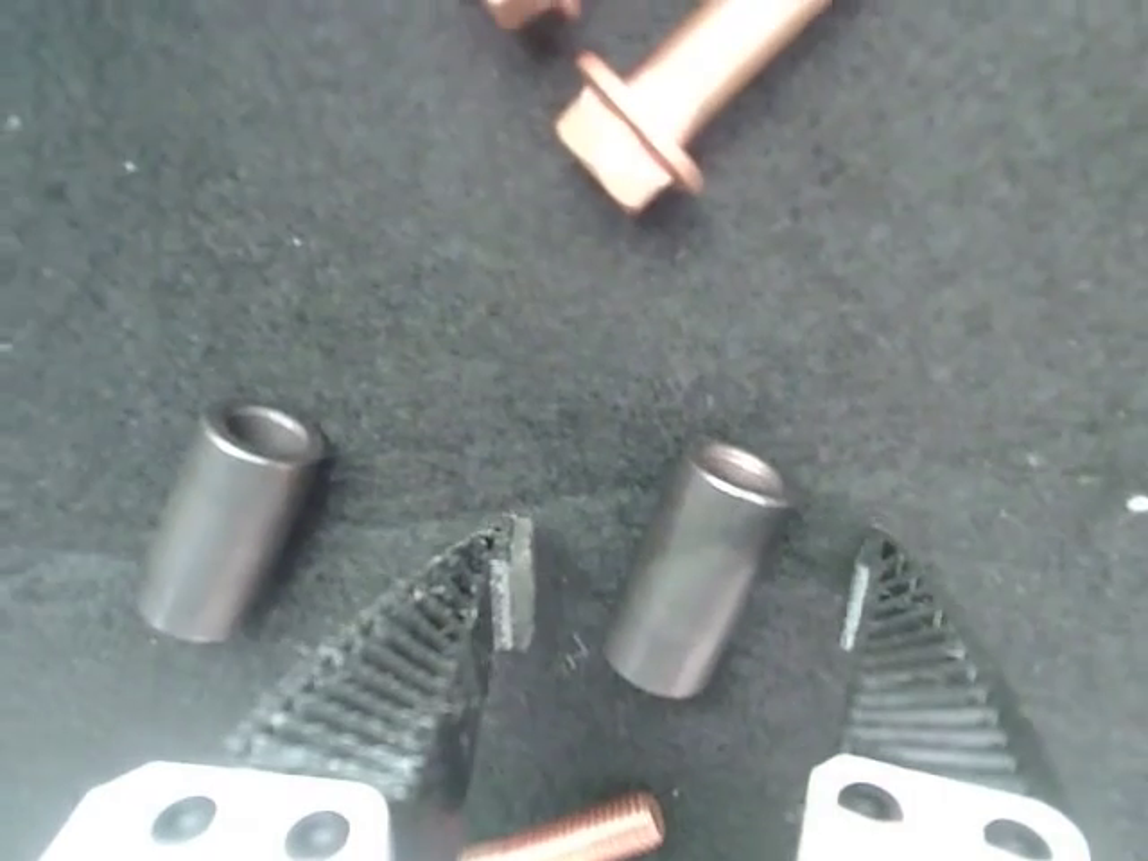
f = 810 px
Along its longest axis, the dark cylindrical metal sleeve located at <696, 573> measures 40 millimetres.
The true width of the dark cylindrical metal sleeve located at <696, 573> is 17 millimetres.
From the look of it, the dark cylindrical metal sleeve located at <696, 573> is 118 millimetres from the camera.
The copper hex-flange bolt located at <693, 92> sits 103 millimetres from the camera.
